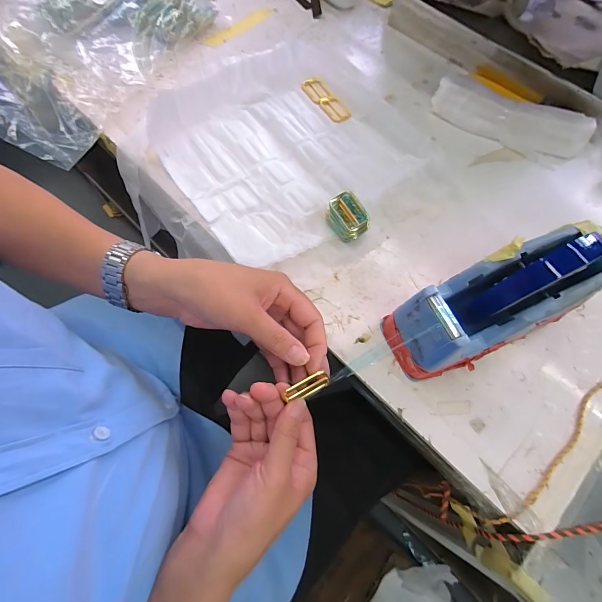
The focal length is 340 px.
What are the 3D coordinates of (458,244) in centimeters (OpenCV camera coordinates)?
(19.1, -6.9, 41.3)

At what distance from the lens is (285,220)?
401 millimetres

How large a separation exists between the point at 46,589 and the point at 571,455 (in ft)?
1.35

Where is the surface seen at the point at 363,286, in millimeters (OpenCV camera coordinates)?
(71, -16, 385)

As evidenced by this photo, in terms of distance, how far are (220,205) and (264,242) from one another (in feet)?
0.24

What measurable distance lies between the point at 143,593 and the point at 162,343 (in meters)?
0.26

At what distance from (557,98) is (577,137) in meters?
0.08

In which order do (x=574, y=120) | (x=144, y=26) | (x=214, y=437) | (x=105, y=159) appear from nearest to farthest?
1. (x=214, y=437)
2. (x=574, y=120)
3. (x=144, y=26)
4. (x=105, y=159)

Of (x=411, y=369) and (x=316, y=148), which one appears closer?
(x=411, y=369)

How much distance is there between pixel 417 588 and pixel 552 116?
77.6 cm

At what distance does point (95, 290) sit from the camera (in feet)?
1.03

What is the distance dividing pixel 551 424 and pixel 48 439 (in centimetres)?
41.9

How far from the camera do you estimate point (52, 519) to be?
0.20 meters

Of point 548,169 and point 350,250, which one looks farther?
point 548,169

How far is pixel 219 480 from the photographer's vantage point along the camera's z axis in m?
0.28

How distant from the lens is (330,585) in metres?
0.73

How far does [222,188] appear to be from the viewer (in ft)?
1.38

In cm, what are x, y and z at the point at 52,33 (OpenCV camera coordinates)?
(-31.9, -34.4, 43.8)

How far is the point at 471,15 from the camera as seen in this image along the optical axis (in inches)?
19.84

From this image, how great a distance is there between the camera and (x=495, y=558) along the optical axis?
311 mm

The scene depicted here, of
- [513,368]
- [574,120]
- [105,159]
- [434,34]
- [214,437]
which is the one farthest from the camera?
[105,159]

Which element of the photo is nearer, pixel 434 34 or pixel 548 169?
pixel 548 169

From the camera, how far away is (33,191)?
31.8 centimetres
